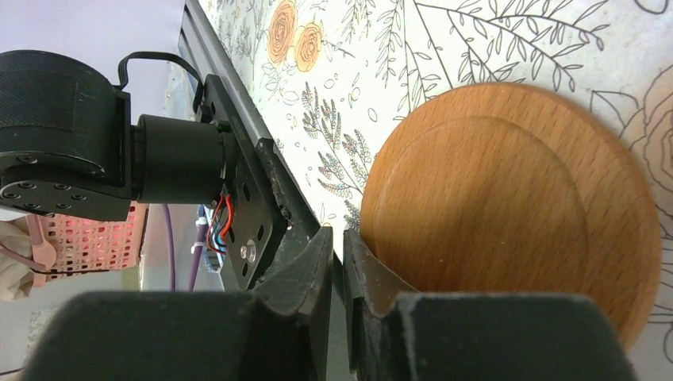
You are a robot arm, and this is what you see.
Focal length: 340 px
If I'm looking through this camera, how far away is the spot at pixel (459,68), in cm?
11.2
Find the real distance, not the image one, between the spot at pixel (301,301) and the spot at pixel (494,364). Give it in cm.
4.9
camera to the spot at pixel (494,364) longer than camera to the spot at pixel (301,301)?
no
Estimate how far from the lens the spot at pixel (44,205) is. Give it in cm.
18.8
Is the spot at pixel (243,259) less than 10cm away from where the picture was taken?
no
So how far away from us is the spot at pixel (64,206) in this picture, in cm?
19.4
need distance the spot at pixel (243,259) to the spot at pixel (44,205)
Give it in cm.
11.4
